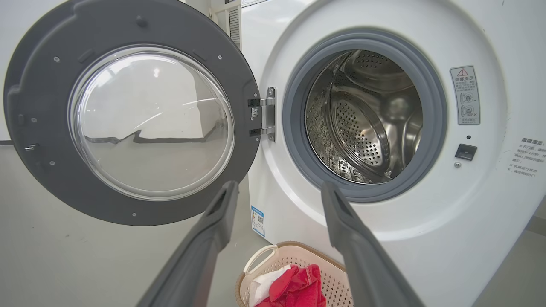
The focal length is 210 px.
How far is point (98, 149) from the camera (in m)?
0.336
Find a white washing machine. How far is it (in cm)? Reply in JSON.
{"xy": [380, 100], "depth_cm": 65.9}
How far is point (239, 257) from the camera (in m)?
0.667
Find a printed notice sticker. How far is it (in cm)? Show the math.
Pixel: (463, 76)
Edge pixels: (462, 67), (471, 124)
Size in pixels = sqrt((471 - 462)^2 + (124 - 67)^2) = 58 px
Physical size ≈ 7.9 cm
Distance from the camera = focal length * physical size / size in pixels = 210 * 7.9 / 58 = 28.6 cm
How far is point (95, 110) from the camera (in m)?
0.331
